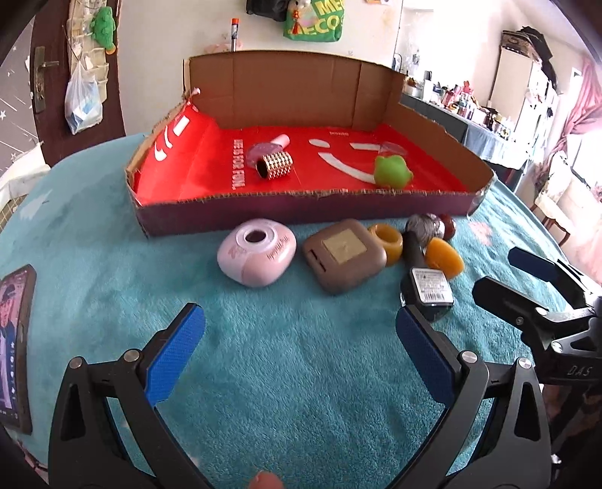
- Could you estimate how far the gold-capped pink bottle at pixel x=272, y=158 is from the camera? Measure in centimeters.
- 21.9 cm
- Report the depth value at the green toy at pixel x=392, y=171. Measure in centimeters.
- 22.7 cm
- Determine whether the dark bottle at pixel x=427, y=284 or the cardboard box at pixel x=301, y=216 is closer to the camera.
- the dark bottle
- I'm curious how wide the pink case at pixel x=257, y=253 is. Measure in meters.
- 0.044 m
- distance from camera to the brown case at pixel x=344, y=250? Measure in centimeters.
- 15.1 cm
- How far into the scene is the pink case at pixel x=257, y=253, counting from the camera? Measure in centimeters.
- 13.7 cm
